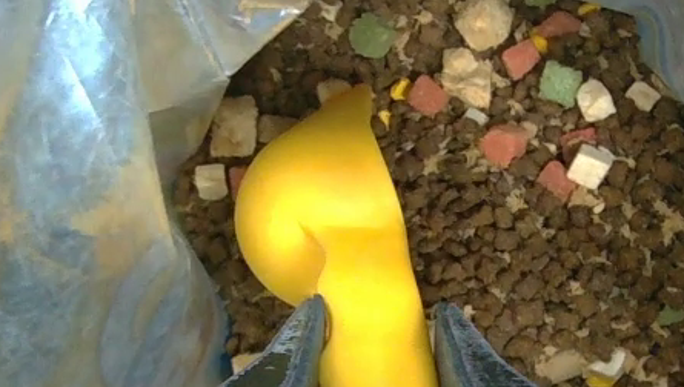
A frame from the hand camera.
How far from the camera would you say pixel (x=303, y=43) is in cm?
21.4
distance from pixel (x=444, y=358) to pixel (x=506, y=132) in cm?
10.9
How far away from the viewer does pixel (x=444, y=358) sit in cm?
11.4
Estimate how far pixel (x=575, y=244) lies from pixel (x=303, y=43) in the physical scene. Measure in cm.
10.7
If you measured straight from pixel (x=280, y=363) to pixel (x=643, y=312) with a ruler, what would you get in cm?
14.4
